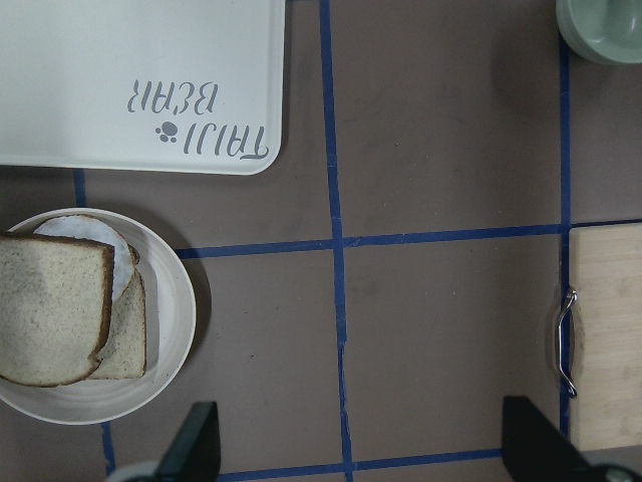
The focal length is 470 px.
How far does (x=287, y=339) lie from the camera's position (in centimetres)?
47.1

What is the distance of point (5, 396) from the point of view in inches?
17.30

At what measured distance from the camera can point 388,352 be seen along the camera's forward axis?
47.8 cm

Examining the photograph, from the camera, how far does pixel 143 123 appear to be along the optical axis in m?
0.439

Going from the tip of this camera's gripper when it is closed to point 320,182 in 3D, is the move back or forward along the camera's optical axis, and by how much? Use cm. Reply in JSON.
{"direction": "forward", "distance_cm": 29.6}

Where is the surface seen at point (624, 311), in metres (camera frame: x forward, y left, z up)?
(0.477, -0.310, -0.073)

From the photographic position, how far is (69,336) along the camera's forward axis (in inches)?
16.98

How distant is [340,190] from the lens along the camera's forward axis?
0.458m

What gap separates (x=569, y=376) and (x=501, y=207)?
0.195 m

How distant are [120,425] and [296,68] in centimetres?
39.4

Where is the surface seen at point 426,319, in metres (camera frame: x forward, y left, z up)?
(0.476, -0.106, -0.080)

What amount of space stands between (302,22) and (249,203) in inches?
6.98

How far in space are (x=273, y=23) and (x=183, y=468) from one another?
414mm

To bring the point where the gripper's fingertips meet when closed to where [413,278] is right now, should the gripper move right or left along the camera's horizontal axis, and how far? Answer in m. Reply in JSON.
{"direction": "right", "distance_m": 0.080}

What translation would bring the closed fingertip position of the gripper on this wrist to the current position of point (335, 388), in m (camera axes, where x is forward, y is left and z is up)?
(0.318, -0.001, -0.093)

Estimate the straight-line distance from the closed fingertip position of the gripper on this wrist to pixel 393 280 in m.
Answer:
0.316

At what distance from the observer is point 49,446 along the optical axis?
0.470 metres

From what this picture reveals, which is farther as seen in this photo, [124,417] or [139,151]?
[124,417]

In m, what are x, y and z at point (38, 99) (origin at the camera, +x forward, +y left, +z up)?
(0.431, 0.264, 0.131)

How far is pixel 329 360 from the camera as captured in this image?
0.475 meters

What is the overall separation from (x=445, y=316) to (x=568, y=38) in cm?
28.4

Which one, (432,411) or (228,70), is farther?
(432,411)

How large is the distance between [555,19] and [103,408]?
583mm

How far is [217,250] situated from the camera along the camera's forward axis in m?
0.458
